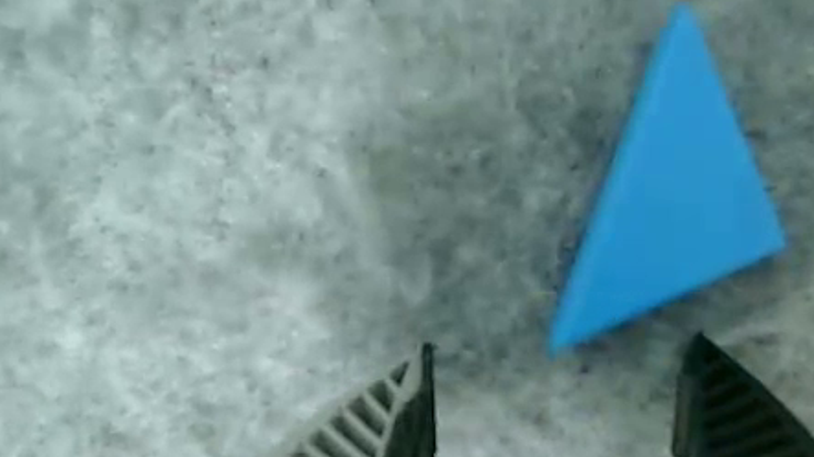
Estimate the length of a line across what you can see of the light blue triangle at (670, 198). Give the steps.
Real size: about 2.5 cm
Edges: (606, 174), (783, 241)
Apparent size = sqrt((783 - 606)^2 + (241 - 174)^2) = 189 px
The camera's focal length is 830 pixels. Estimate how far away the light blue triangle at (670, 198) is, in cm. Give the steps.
Depth = focal length * real size / apparent size = 830 * 2.5 / 189 = 11.0 cm
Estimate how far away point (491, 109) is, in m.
0.112
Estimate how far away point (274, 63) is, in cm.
10.9
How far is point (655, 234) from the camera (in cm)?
10.9
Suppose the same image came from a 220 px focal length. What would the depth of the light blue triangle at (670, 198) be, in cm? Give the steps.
Depth = focal length * real size / apparent size = 220 * 2.5 / 189 = 2.9 cm
